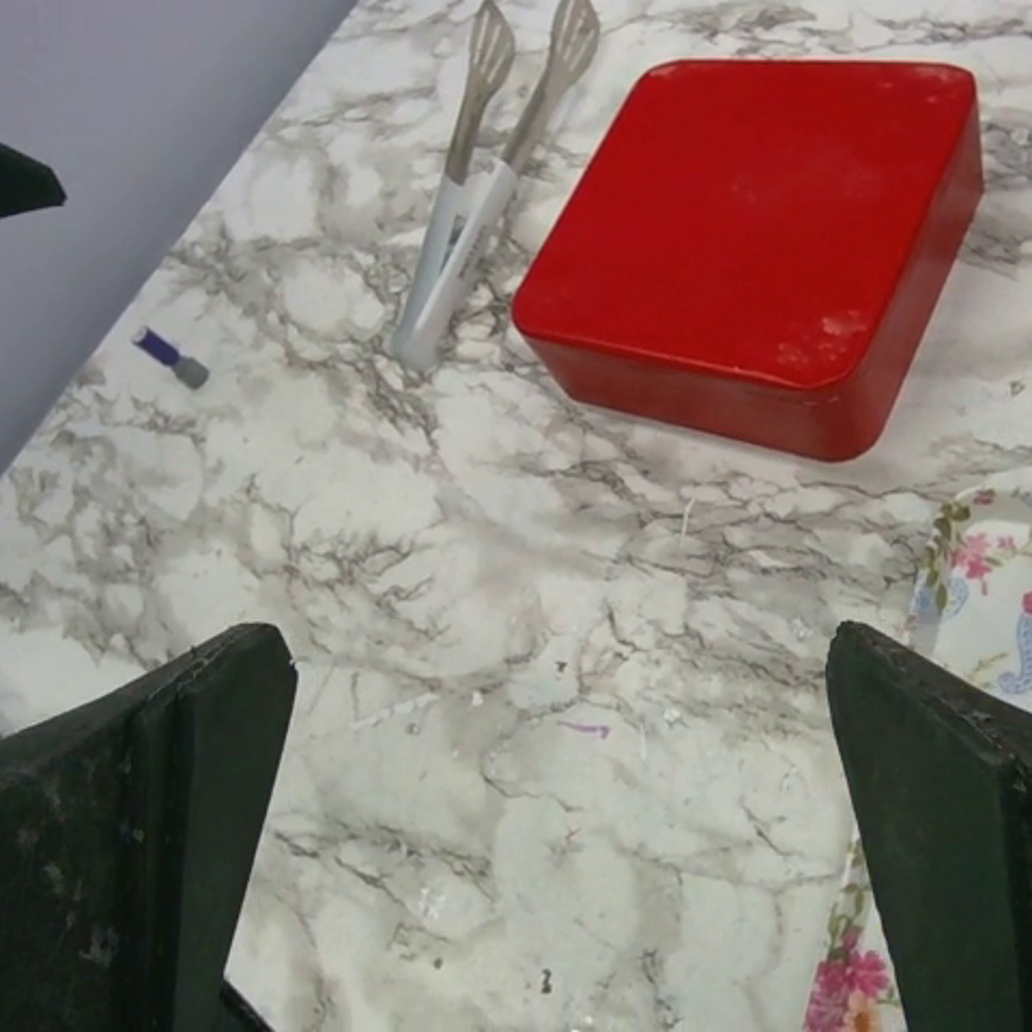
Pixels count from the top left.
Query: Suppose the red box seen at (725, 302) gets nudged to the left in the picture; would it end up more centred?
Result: yes
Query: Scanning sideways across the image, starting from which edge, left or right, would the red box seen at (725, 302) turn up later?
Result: left
